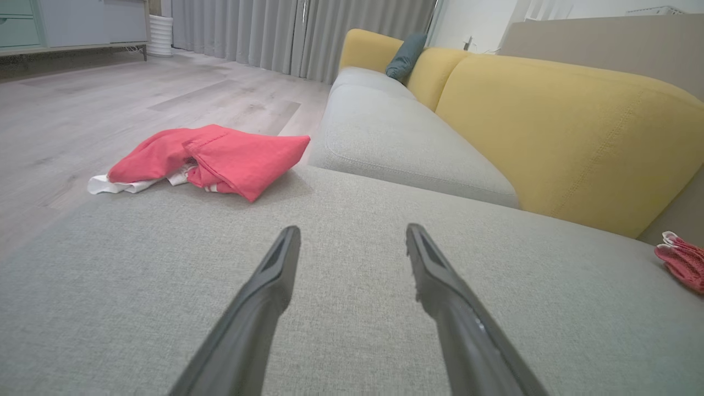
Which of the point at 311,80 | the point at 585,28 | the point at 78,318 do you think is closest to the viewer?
the point at 78,318

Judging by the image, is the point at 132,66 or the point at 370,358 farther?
the point at 132,66

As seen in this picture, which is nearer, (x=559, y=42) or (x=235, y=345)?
(x=235, y=345)

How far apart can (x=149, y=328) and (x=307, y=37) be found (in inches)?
152.14

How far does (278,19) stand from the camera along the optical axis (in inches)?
125.61

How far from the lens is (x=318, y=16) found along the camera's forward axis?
10.502 ft

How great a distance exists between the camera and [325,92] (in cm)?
306.0

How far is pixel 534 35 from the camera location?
1.335 metres

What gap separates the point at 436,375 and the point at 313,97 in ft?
9.164

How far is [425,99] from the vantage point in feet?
5.758

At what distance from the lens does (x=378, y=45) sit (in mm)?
2522

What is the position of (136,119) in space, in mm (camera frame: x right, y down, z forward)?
(-1100, -465, 1332)

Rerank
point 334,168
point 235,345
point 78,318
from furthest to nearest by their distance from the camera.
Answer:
point 334,168 > point 78,318 > point 235,345

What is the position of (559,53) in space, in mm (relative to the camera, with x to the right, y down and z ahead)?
(920, -694, 1143)

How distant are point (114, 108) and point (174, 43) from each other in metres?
2.658

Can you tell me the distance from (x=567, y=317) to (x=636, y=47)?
1.098 metres

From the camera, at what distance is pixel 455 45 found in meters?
2.299

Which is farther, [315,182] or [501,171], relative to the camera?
[501,171]

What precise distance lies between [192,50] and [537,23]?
3752mm

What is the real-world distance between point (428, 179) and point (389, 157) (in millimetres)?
110

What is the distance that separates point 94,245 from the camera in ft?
0.763

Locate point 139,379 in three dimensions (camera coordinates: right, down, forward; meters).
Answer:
(-0.132, 0.106, 0.159)

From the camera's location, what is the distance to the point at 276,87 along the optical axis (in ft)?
8.727
